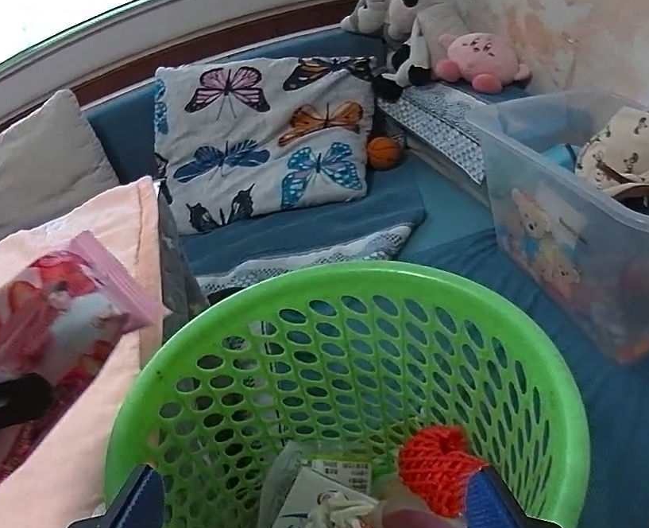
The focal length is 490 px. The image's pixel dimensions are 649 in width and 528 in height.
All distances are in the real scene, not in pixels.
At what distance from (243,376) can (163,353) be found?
0.069m

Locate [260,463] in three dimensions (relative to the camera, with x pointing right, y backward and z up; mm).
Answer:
(-54, -383, -165)

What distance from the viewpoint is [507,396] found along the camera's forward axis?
0.967 feet

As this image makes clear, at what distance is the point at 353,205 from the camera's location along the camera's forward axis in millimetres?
1103

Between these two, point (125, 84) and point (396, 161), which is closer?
point (396, 161)

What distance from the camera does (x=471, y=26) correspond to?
45.59 inches

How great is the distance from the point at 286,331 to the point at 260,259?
0.651m

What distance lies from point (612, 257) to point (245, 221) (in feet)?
2.779

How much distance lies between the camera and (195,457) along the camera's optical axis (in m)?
0.314

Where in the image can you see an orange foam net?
(437, 459)

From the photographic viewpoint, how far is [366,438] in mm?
426

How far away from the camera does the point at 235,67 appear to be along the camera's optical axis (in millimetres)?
1215

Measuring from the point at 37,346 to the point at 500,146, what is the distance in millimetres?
692

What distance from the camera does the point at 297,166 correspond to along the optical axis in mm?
1162

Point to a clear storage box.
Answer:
[628,213]

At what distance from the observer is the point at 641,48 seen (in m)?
0.639

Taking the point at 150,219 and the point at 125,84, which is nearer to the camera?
the point at 150,219

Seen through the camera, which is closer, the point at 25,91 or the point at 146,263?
the point at 146,263

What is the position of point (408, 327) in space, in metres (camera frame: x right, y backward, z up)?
(0.061, -0.348, -0.045)

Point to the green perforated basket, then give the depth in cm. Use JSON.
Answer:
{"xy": [351, 301], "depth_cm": 35.7}
